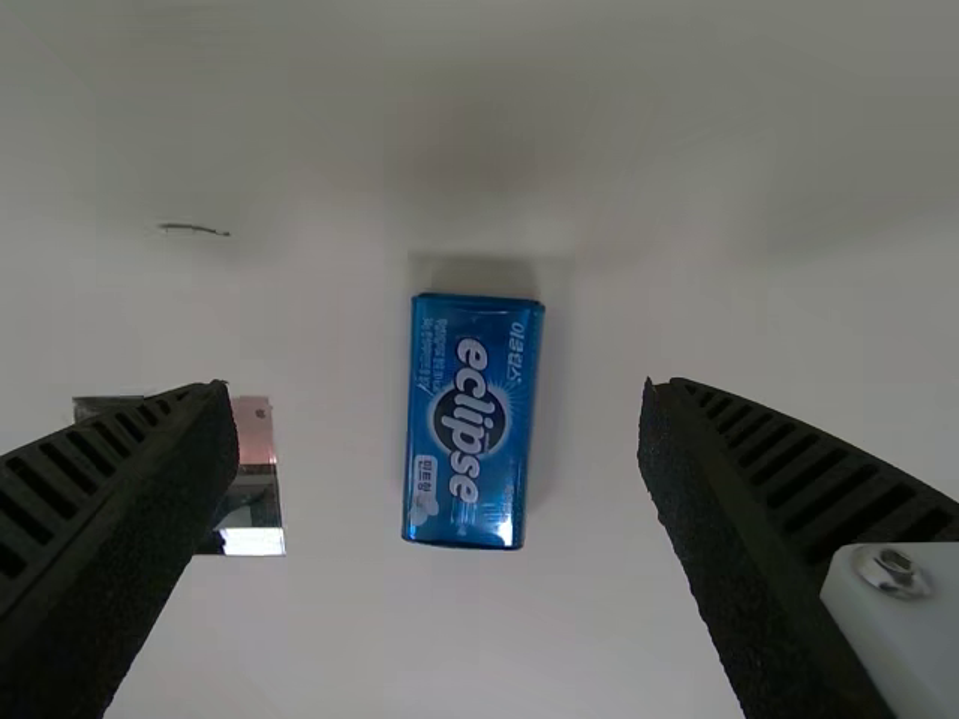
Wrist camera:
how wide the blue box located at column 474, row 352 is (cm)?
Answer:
Somewhere near 3.7 centimeters.
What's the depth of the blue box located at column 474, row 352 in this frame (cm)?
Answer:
17.6 centimeters or so.
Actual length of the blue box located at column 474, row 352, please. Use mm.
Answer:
My estimate is 78 millimeters.
